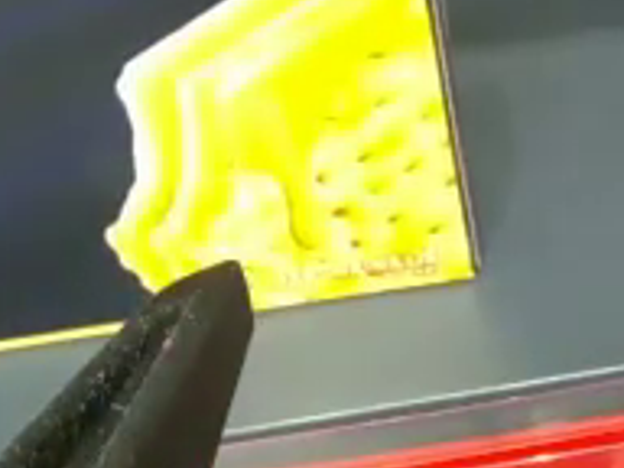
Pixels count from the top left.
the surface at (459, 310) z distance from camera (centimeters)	23.3
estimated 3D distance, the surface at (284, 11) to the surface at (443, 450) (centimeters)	8.9
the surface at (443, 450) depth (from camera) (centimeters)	21.5
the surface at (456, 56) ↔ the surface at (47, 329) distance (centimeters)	12.9
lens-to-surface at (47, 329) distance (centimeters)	24.6
